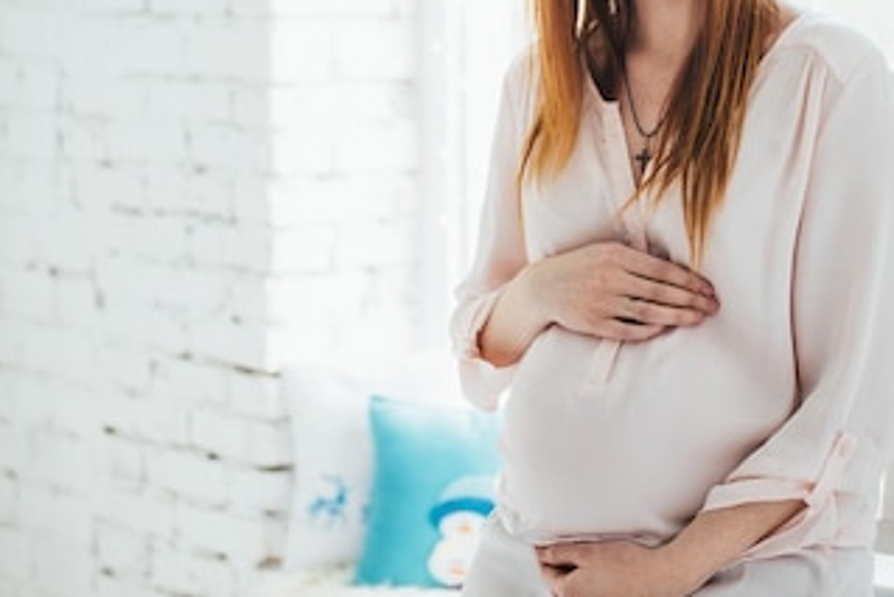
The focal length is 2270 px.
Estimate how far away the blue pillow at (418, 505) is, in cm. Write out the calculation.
Opposite edges: (427, 405), (427, 588)
Actual size ≈ 28.4 cm
Size in the image = 588 − 405 = 183 px
Distance from the camera = focal length × actual size ÷ size in the image = 2270 × 28.4 ÷ 183 = 352.3 cm
